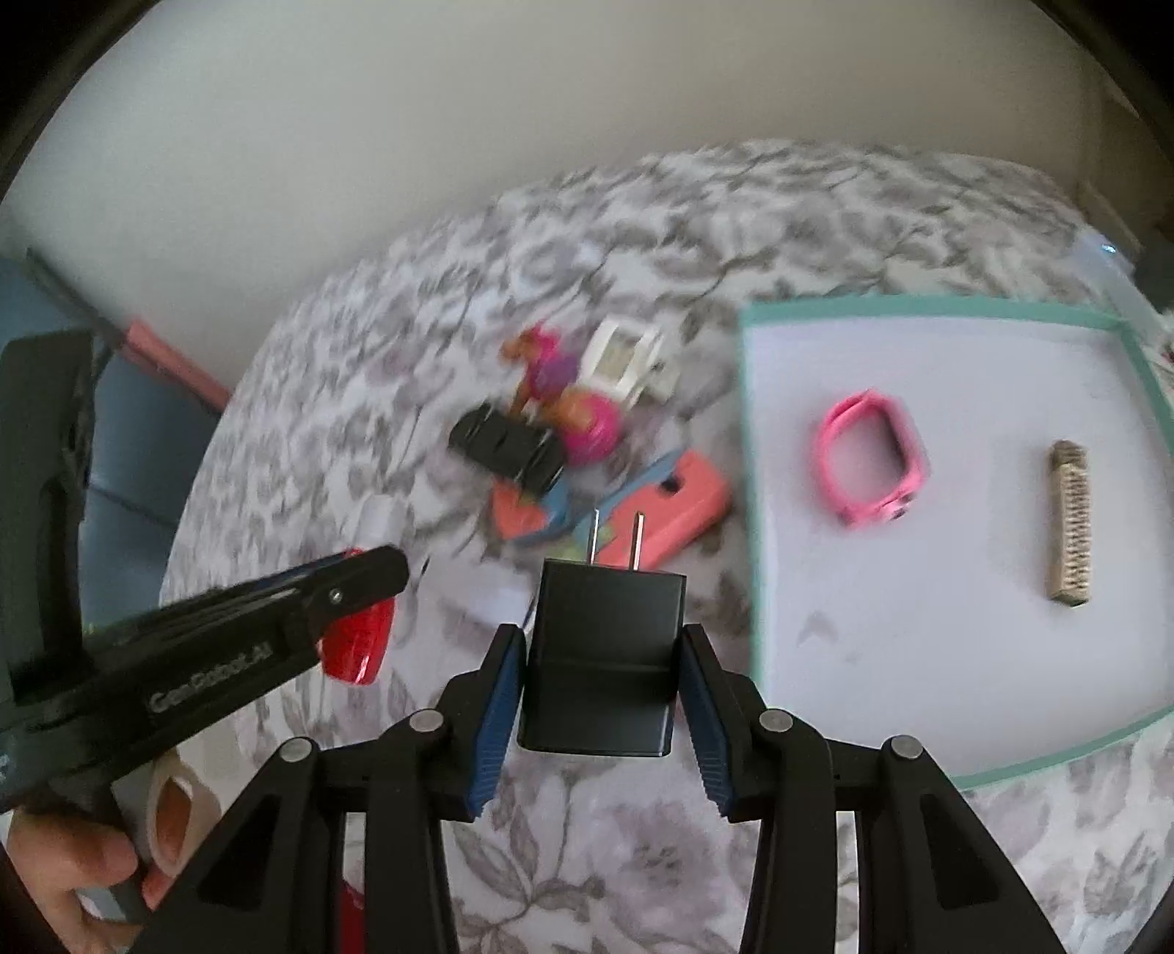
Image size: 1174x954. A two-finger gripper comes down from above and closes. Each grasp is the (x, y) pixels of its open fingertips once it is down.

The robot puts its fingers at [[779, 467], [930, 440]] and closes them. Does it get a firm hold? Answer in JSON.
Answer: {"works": true}

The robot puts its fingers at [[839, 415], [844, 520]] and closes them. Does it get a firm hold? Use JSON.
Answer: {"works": false, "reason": "too_narrow"}

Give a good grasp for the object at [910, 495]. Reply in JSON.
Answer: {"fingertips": [[793, 476], [925, 453]]}

